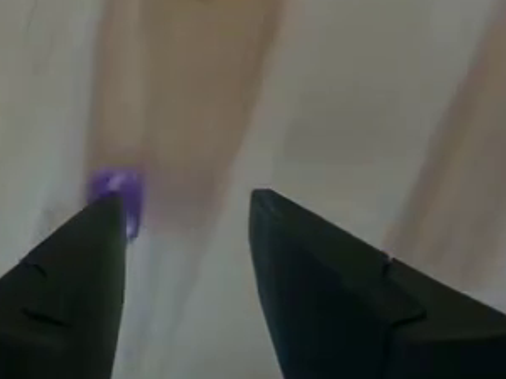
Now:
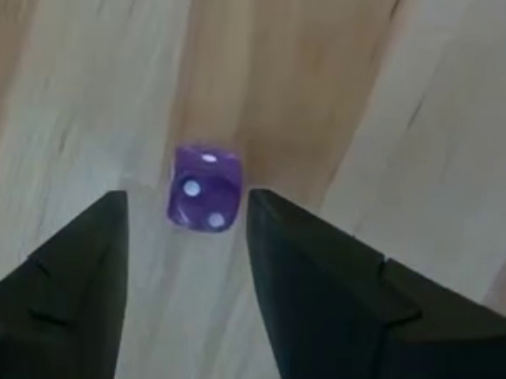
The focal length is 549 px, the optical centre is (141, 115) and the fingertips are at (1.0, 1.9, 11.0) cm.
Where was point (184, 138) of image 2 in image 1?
[98, 166]
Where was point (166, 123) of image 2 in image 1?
[82, 154]
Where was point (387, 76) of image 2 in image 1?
[260, 112]
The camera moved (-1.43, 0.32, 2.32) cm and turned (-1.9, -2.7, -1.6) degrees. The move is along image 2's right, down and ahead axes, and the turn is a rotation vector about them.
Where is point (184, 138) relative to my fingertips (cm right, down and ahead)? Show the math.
Same point in image 1: (98, 166)
Lens distortion: small
Without the rotation = (98, 166) rotated by (1.9, 2.7, 1.6) degrees = (123, 147)
Parallax in x = 123 - 184 = -61 px
Pixels from centre = 123 - 141 = -18 px
Depth = (focal length * move right - pixels from centre * move ahead) / parallax = (549 * (-1.43) - (-18) * 2.32) / (-61) = (-785.07 - (-41.76)) / (-61) = -743.31 / (-61) = 12.2 cm
Right of the camera = (x - centre x) * depth / focal length = (184 - 141) * 12.2 / 549 = 1.0 cm
Down from the camera = (y - centre y) * depth / focal length = (138 - 115) * 12.2 / 549 = 0.5 cm
From the fingertips = (right, down, depth) - fingertips = (1.0, 0.5, 12.2) - (1.0, 1.9, 11.0) = (0.0, -1.4, 1.2) cm
Between the fingers? no
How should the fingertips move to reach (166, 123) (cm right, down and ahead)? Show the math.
Same point in image 1: (82, 154)
Lens distortion: small
Without the rotation = (82, 154) rotated by (1.9, 2.7, 1.6) degrees = (107, 134)
Parallax in x = 107 - 166 = -59 px
Pixels from centre = 107 - 141 = -34 px
Depth = (focal length * move right - pixels from centre * move ahead) / parallax = (549 * (-1.43) - (-34) * 2.32) / (-59) = (-785.07 - (-78.88)) / (-59) = -706.19 / (-59) = 12.0 cm
Right of the camera = (x - centre x) * depth / focal length = (166 - 141) * 12.0 / 549 = 0.5 cm
Down from the camera = (y - centre y) * depth / focal length = (123 - 115) * 12.0 / 549 = 0.2 cm
From the fingertips = (right, down, depth) - fingertips = (0.5, 0.2, 12.0) - (1.0, 1.9, 11.0) = (-0.5, -1.7, 1.0) cm
Between the fingers? no
